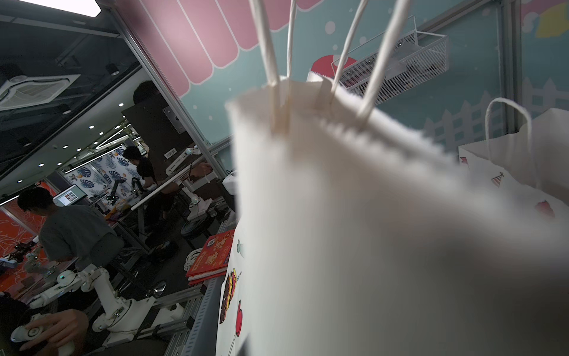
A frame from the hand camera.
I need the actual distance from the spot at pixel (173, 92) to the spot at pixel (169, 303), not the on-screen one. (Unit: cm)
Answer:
roughly 78.5 cm
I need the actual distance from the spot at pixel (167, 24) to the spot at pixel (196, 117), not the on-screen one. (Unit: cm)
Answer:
roughly 27.5 cm
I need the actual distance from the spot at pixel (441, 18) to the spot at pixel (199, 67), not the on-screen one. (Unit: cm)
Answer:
roughly 75.9 cm
